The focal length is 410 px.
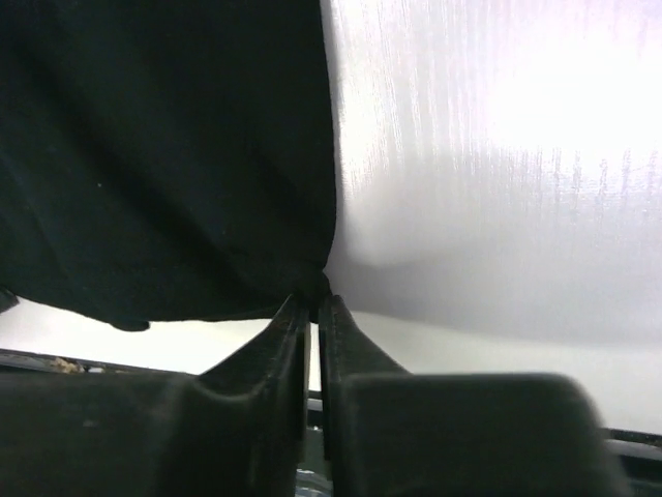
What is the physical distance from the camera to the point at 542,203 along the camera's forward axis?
11.4 cm

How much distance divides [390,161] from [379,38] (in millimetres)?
33

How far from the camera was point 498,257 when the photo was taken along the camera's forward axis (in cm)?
12.6

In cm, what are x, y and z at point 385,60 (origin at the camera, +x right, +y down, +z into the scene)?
(1.4, -5.0, 10.6)

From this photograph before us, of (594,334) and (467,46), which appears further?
(594,334)

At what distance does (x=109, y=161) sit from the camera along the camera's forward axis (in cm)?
14.5

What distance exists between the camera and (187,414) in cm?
3.3

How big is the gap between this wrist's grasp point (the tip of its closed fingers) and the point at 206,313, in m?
0.05

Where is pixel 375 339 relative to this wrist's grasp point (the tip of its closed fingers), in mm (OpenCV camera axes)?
(22, 15, 9)

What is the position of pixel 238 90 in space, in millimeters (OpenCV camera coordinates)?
(-28, -47, 119)

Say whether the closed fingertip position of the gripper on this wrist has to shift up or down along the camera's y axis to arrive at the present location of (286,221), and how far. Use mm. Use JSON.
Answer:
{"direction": "up", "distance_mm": 30}

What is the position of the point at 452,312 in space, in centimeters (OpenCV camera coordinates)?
(4.1, 2.1, 14.1)

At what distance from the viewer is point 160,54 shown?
0.384 feet

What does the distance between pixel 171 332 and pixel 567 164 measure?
0.581ft

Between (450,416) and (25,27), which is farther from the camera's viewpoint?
(25,27)

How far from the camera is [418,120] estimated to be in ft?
0.37

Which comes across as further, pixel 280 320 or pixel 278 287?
pixel 278 287

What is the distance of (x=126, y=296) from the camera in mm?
174

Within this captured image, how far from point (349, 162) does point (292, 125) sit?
2.0 centimetres

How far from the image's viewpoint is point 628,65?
3.63 inches

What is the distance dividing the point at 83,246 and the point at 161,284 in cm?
3.8

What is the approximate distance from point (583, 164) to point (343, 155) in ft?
0.21

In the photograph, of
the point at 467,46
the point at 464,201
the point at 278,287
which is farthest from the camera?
the point at 278,287

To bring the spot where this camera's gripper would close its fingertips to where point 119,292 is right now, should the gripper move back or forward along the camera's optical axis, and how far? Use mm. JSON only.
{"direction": "forward", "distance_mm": 25}

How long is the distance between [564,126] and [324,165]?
0.07 metres

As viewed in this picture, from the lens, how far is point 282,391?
0.06m

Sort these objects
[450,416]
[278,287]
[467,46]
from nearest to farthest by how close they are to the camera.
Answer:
[450,416]
[467,46]
[278,287]
